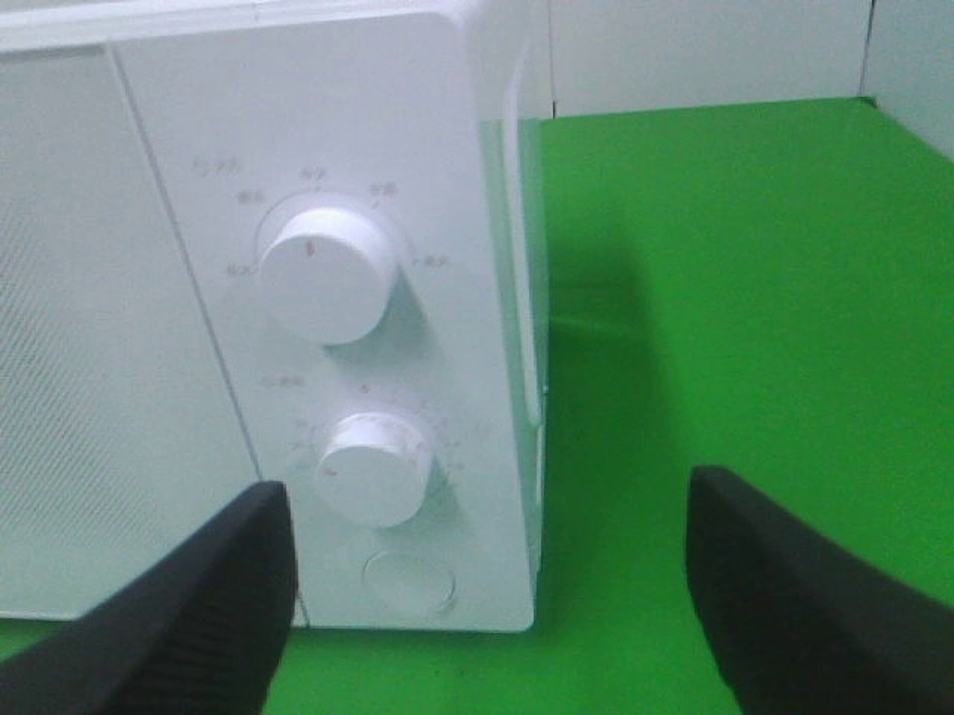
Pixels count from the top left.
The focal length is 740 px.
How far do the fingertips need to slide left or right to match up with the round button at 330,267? 1.5 in left
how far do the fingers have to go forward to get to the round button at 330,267 3.8 in
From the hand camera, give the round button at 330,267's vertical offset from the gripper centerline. 0.6 in up
